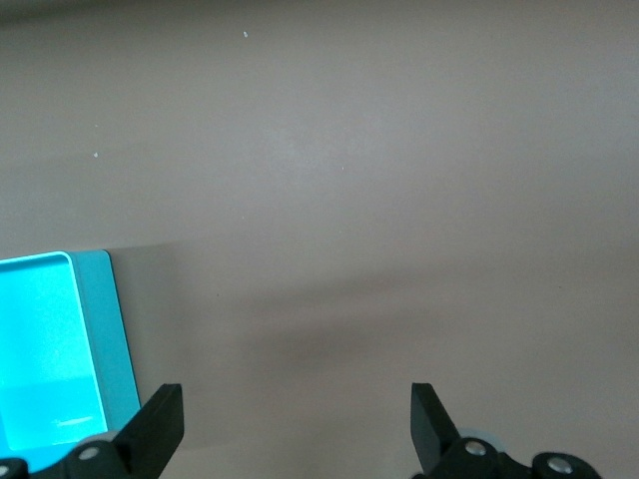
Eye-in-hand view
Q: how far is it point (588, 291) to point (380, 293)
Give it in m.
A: about 0.314 meters
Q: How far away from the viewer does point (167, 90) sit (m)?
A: about 0.555 meters
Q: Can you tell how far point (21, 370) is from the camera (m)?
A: about 0.603 meters
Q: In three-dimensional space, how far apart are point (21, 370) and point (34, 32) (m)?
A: about 0.507 meters
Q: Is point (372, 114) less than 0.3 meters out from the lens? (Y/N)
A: N
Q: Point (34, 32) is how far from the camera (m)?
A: about 0.548 meters
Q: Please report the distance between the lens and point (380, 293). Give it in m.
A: about 0.585 meters
